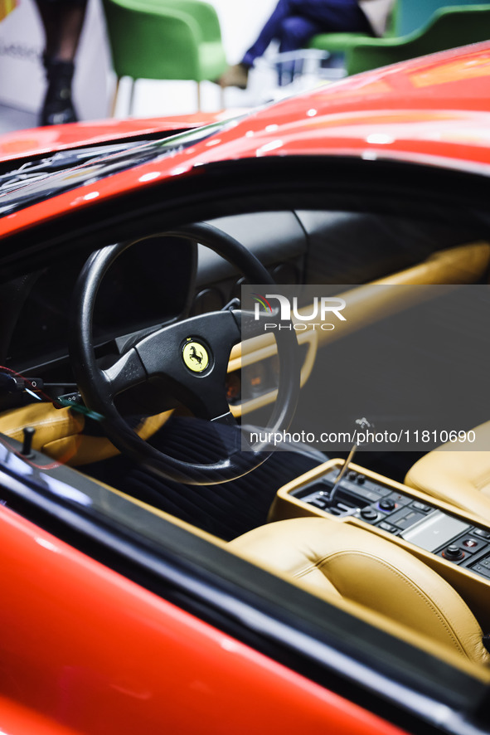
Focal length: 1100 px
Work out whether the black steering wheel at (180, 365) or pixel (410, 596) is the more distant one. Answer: black steering wheel at (180, 365)
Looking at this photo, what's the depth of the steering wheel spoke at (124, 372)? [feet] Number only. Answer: 4.6
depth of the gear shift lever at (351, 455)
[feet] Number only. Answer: 5.3
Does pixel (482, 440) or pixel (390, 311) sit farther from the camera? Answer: pixel (390, 311)
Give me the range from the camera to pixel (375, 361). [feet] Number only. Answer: 6.0
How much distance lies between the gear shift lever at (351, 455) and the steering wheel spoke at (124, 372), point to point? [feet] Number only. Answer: 1.3
